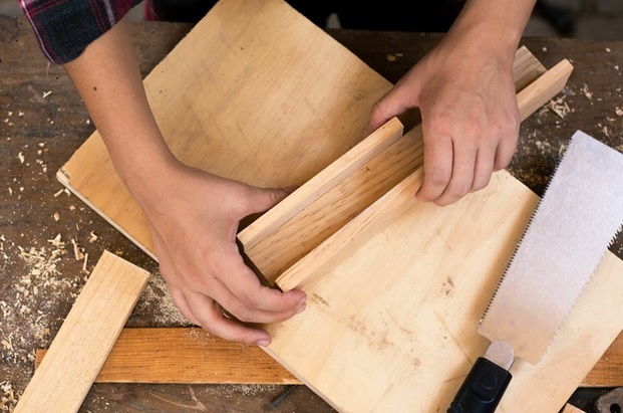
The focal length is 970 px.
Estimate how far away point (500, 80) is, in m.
1.00
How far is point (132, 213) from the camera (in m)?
1.07
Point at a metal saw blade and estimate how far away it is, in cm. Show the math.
Location: (559, 249)
Opposite edges: (511, 346), (607, 147)
Span in the image = √((607 - 511)² + (346 - 147)²) = 221 px
Real span ≈ 23.0 cm
Depth = focal length × real span / span in the image = 970 × 23.0 / 221 = 101.0 cm
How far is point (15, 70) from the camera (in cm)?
117.8
